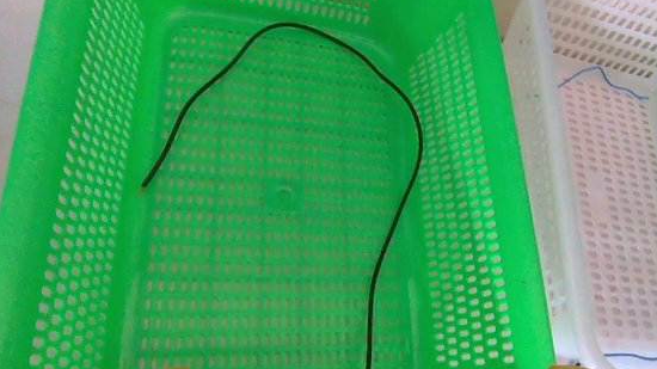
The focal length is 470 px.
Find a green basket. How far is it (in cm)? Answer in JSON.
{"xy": [227, 271], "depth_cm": 30.8}
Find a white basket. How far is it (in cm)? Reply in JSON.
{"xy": [637, 180], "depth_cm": 45.0}
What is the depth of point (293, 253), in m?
0.325
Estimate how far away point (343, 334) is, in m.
0.317
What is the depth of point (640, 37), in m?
0.446
